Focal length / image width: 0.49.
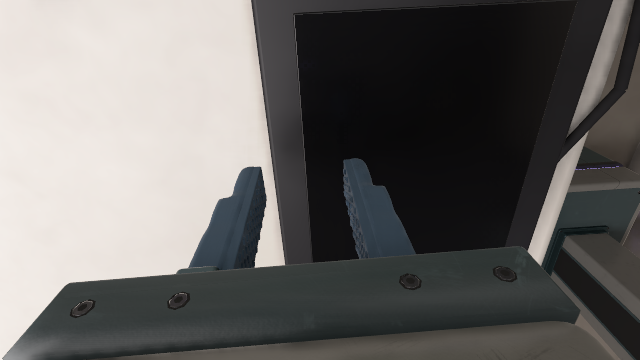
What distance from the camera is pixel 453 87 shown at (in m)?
0.175

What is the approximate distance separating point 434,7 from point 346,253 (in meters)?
0.159

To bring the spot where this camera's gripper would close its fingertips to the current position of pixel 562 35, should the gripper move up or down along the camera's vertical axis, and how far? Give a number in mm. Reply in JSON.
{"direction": "up", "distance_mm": 74}

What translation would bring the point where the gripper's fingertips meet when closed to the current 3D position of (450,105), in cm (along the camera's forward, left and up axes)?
(1.6, -8.1, 4.2)

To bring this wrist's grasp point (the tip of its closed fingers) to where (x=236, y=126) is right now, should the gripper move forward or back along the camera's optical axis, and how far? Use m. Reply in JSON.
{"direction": "forward", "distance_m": 0.026}

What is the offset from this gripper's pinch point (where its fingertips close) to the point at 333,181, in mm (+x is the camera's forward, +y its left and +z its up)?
(37, -17, -1)

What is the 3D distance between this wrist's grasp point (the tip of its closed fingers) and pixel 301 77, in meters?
0.055

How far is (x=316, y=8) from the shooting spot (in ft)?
0.512

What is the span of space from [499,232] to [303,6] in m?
0.193

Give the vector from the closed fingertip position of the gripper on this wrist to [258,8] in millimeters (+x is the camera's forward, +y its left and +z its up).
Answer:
(-8, 22, 83)

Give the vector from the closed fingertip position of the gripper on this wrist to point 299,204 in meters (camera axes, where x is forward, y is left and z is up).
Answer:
(0.046, 0.005, -0.016)

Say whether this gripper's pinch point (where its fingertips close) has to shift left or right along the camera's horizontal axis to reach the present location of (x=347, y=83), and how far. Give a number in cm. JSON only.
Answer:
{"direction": "right", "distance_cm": 2.3}

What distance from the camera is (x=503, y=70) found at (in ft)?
0.562

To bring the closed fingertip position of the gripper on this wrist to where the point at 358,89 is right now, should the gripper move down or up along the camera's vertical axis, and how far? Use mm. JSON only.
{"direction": "up", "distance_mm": 49}

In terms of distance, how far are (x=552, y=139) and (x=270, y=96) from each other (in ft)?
0.556

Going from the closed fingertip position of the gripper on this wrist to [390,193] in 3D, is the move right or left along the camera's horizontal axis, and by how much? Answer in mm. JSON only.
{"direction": "right", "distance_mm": 54}

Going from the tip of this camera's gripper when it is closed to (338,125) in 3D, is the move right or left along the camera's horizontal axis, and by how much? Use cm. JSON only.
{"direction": "right", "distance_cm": 1.9}

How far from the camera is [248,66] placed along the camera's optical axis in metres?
0.174

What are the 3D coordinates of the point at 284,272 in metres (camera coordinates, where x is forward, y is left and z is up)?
(0.075, 0.008, -0.022)

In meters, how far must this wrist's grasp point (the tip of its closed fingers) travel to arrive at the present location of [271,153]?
0.040
